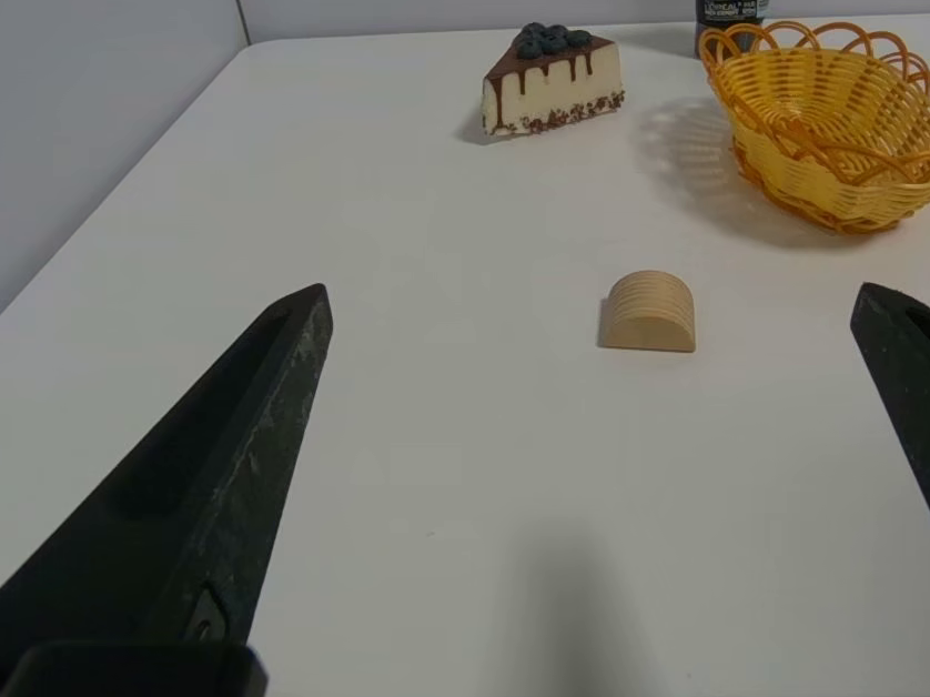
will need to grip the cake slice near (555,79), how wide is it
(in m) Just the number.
0.061
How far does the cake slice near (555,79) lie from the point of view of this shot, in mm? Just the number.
426
